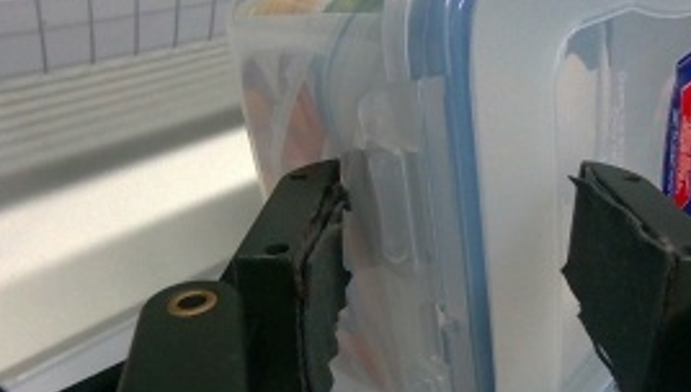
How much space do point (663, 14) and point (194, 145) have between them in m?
0.245

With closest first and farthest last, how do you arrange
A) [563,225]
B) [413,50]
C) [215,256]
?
[413,50], [563,225], [215,256]

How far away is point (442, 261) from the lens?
9.2 cm

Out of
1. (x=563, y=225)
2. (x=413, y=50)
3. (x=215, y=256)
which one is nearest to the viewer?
(x=413, y=50)

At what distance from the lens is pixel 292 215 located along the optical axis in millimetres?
88

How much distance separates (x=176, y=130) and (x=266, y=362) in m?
0.263

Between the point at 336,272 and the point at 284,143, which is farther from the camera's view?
the point at 284,143

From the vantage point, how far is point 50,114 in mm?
308

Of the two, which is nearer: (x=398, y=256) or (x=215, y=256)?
(x=398, y=256)

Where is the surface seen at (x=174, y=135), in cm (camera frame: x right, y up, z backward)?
(-9.3, 3.3, -31.9)

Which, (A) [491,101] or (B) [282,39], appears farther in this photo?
(B) [282,39]

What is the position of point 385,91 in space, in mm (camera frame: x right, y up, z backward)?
(7, 17, -88)

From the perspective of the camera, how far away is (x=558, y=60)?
99 mm

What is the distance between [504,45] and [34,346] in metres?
0.218

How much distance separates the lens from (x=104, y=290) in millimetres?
251

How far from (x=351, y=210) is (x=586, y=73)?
0.056m

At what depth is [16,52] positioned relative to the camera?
1.043 feet

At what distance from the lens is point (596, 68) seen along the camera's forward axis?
0.115 m

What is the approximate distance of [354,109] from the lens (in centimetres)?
10.1

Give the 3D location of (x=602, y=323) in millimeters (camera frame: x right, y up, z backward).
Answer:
(42, -21, -87)

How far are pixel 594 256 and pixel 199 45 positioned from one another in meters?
0.336

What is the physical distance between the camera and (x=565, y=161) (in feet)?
0.365

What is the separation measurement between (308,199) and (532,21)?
1.90 inches
